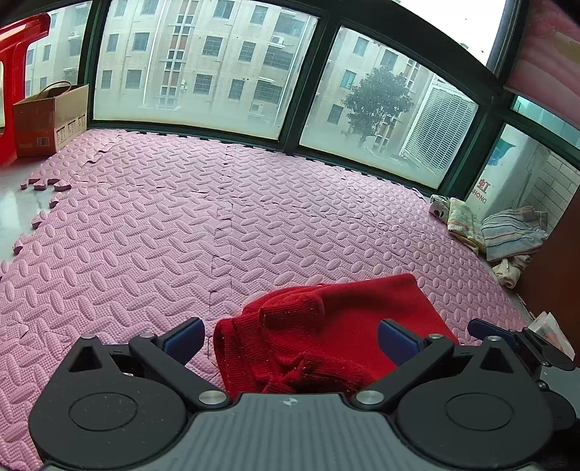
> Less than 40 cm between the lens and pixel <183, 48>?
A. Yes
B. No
B.
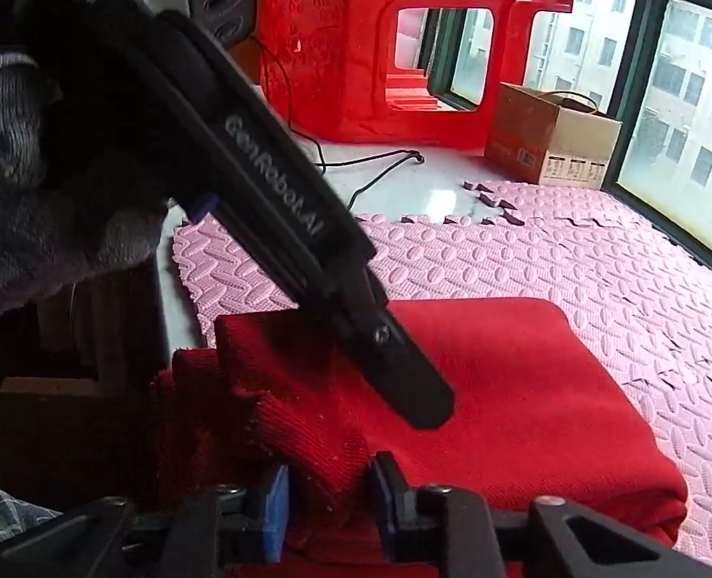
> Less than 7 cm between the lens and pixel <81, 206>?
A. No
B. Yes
A.
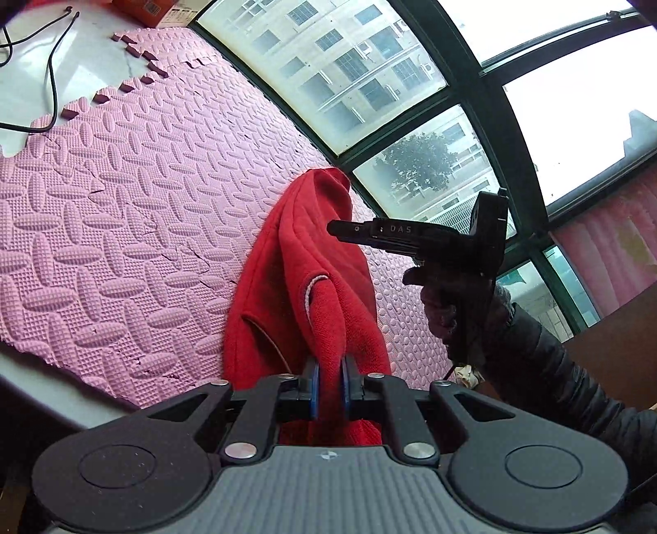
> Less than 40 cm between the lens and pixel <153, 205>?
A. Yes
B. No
A.
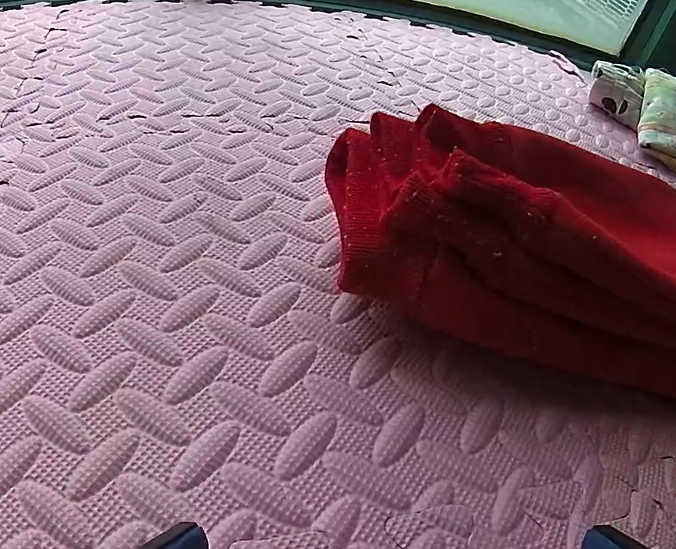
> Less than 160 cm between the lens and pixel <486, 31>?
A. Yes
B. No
A.
